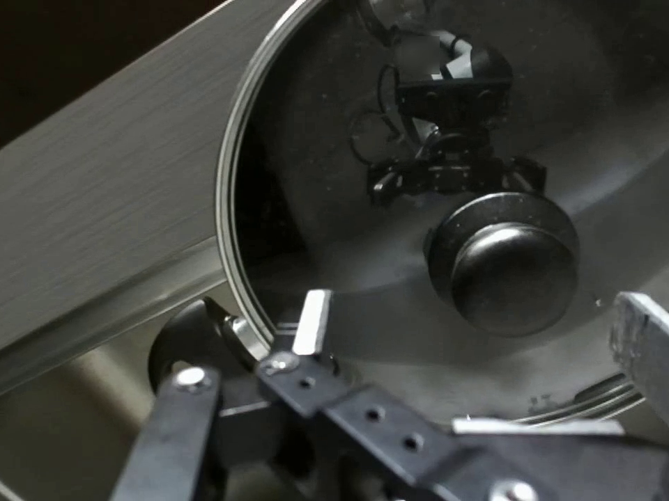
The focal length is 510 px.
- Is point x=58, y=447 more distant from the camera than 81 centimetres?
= no
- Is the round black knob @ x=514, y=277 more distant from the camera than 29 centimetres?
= no
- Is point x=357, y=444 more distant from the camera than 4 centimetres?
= yes
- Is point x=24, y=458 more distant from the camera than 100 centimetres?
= no
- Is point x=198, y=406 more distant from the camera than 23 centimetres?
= no
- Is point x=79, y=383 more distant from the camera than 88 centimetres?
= no
